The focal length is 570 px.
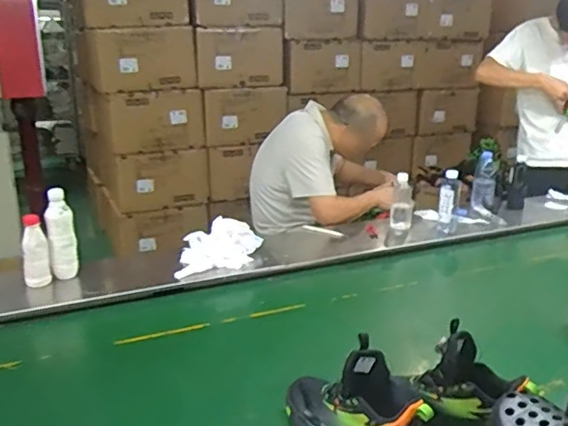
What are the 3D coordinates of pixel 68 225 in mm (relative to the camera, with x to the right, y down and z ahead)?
(-475, 27, 1272)

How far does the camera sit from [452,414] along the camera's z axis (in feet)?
2.717

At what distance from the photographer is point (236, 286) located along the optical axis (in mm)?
1358

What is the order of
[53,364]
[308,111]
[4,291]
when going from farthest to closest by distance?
[308,111], [4,291], [53,364]

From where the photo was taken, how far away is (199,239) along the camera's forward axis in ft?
4.684

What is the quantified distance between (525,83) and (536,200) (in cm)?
46.9

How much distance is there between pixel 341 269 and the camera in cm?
144.5

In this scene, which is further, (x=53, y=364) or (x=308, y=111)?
(x=308, y=111)

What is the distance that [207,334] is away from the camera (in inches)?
44.17

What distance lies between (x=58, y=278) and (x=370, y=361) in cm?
78.2

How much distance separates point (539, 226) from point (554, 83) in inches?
23.40

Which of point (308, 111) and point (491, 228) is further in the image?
point (308, 111)

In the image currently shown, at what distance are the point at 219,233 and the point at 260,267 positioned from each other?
132mm

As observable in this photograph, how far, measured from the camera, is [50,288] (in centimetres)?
127.2

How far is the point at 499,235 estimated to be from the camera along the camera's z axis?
1659 millimetres

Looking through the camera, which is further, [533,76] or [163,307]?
[533,76]

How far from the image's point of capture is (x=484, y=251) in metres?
1.597

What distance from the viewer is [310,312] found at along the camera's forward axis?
1226 mm

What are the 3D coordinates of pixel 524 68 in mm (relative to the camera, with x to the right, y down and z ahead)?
(878, -528, 2083)

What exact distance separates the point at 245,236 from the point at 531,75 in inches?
50.78

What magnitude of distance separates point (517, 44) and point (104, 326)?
1.752m

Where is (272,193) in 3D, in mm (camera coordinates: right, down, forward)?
(-37, -65, 1869)

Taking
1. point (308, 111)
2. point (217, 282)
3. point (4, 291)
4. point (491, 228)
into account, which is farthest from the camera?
point (308, 111)
